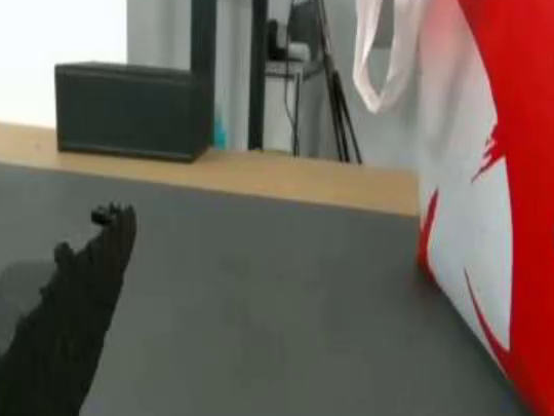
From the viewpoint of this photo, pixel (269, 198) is 64 cm away.
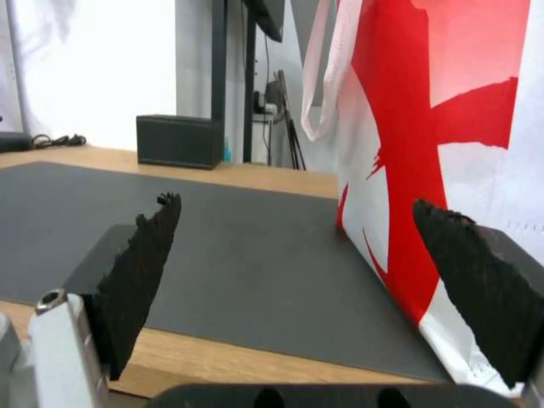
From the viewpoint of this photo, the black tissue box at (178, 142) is 72 cm away.
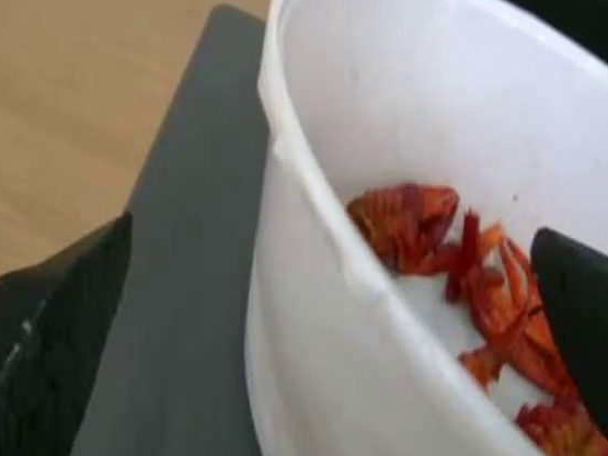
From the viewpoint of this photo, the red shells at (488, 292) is 25 cm away.
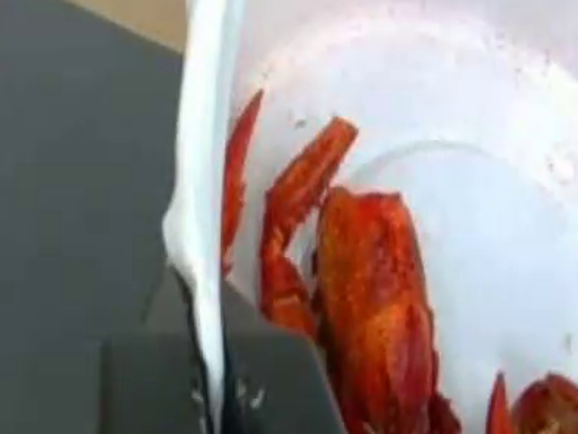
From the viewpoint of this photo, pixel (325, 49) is 21 cm away.
